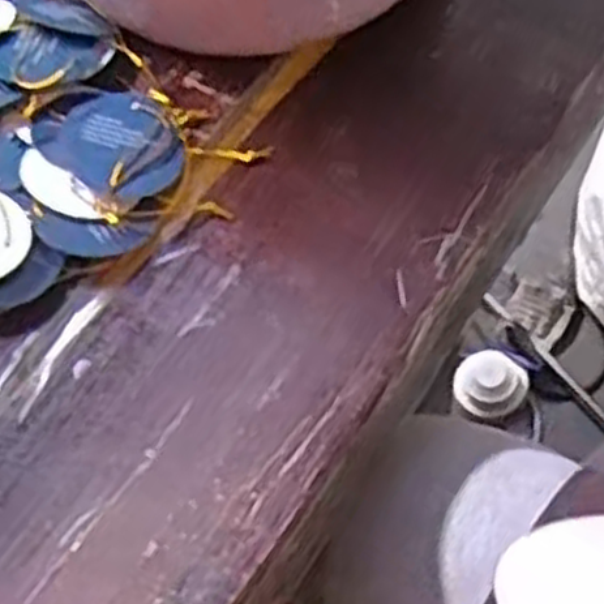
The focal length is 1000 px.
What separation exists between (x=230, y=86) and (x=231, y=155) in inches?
1.71

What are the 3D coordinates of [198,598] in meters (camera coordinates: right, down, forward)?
(-0.037, 0.106, 0.351)

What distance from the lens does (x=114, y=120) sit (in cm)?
46.3

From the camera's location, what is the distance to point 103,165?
44.7 cm

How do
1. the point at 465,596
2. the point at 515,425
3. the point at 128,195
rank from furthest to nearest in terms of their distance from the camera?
the point at 515,425, the point at 128,195, the point at 465,596

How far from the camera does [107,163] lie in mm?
448

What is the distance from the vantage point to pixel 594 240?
3.804 ft

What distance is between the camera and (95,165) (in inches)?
17.61

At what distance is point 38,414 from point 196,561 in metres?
0.091

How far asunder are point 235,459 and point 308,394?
0.129ft

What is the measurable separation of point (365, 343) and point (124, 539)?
0.122 m

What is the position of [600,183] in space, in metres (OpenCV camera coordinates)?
(0.337, -0.134, 1.128)

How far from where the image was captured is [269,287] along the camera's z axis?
42.4cm

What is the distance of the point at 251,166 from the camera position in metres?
0.457

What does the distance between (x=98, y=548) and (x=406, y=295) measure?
16.0 cm

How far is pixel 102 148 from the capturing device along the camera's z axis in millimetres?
453

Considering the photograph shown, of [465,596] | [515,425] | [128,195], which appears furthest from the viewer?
[515,425]

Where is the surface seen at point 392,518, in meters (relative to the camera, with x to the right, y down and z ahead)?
(0.037, 0.090, 0.408)

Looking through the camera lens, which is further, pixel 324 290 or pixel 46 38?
pixel 46 38

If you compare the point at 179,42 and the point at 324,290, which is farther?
the point at 179,42

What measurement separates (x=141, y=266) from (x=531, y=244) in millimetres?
871

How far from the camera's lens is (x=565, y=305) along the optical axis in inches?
47.28
